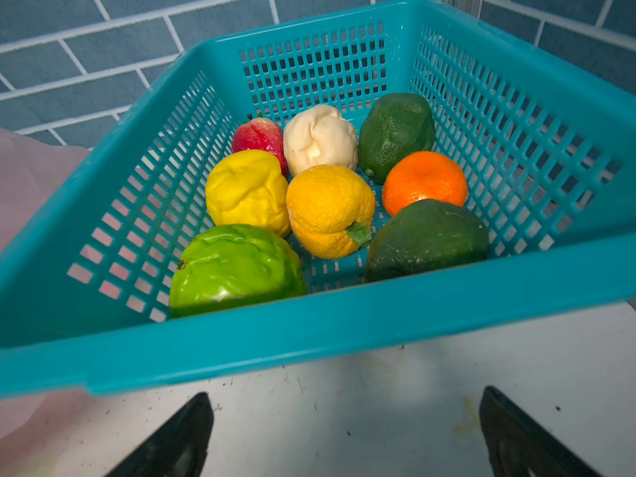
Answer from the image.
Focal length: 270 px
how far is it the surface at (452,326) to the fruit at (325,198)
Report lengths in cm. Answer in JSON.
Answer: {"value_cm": 11.1}
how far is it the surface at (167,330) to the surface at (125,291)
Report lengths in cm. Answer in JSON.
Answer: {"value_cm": 7.1}
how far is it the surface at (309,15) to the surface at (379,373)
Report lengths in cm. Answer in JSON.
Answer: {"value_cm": 39.7}
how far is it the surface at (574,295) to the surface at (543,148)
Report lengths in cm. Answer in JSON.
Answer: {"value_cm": 10.7}
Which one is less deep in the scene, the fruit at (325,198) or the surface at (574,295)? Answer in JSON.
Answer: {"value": "surface at (574,295)"}
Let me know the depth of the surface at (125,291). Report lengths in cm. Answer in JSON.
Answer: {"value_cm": 14.1}
